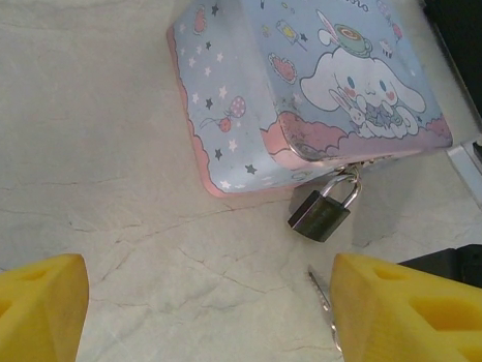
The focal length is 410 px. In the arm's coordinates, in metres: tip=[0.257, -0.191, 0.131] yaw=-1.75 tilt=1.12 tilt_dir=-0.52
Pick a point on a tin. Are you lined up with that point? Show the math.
Tin: pixel (295, 70)
Where the gripper would land if lowered straight down: (57, 322)
Gap right in the picture ≈ 0.078 m
Gap up in the picture ≈ 0.117 m
Picture right, in the arm's axes = (cos(yaw), sin(yaw)) = (cos(-1.75), sin(-1.75)) = (-0.178, -0.984)
Picture up, in the arm's axes = (-sin(yaw), cos(yaw)) = (0.984, -0.178)
Move = gap right * picture right + gap up * picture up = 0.078 * (-0.178, -0.984) + 0.117 * (0.984, -0.178) = (0.101, -0.098) m
Target = tip + move = (0.257, -0.191) + (0.101, -0.098) = (0.358, -0.289) m
Length of the move = sqrt(0.101^2 + (-0.098)^2) = 0.141 m
Lined up (within 0.02 m)? 0.141 >= 0.02, so no
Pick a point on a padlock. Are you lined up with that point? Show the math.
Padlock: pixel (324, 209)
Where the gripper would land if lowered straight down: (57, 322)
Gap right in the picture ≈ 0.145 m
Gap up in the picture ≈ 0.069 m
Picture right, in the arm's axes = (cos(yaw), sin(yaw)) = (cos(-1.75), sin(-1.75)) = (-0.178, -0.984)
Picture up, in the arm's axes = (-sin(yaw), cos(yaw)) = (0.984, -0.178)
Move = gap right * picture right + gap up * picture up = 0.145 * (-0.178, -0.984) + 0.069 * (0.984, -0.178) = (0.042, -0.155) m
Target = tip + move = (0.257, -0.191) + (0.042, -0.155) = (0.299, -0.346) m
Length of the move = sqrt(0.042^2 + (-0.155)^2) = 0.161 m
Lined up (within 0.02 m)? 0.161 >= 0.02, so no
